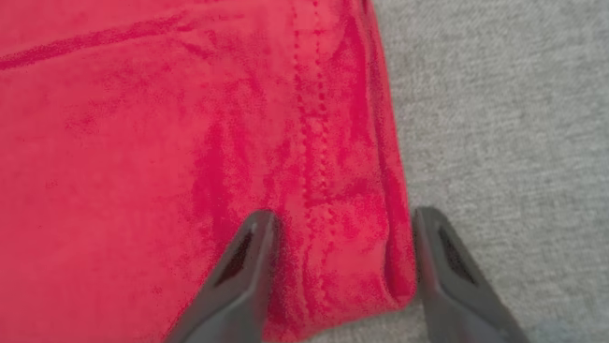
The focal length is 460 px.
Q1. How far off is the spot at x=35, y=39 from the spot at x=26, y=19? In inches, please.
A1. 0.3 inches.

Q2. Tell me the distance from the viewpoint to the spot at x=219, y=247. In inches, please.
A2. 3.9 inches.

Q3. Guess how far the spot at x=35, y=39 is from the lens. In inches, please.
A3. 4.8 inches.

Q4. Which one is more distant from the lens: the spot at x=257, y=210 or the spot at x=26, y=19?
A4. The spot at x=26, y=19.

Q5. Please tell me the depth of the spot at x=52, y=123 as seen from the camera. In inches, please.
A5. 4.5 inches.

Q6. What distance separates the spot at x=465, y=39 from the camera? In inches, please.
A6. 4.0 inches.

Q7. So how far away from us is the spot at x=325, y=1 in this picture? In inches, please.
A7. 4.0 inches.

